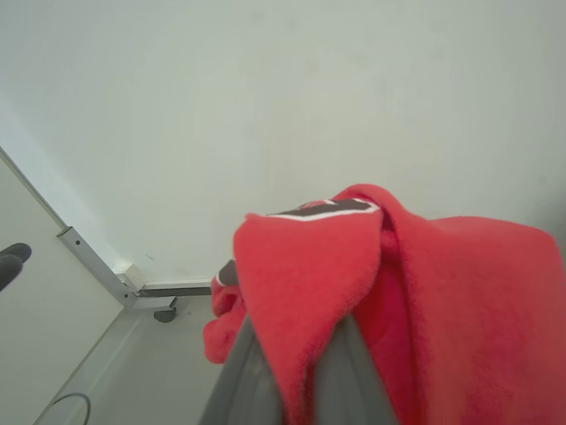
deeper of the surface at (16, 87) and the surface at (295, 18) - The surface at (16, 87).
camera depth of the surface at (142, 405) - 27 inches.
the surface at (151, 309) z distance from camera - 36 inches.
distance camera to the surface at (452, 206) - 21 inches.
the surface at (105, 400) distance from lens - 29 inches.
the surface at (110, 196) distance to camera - 33 inches.
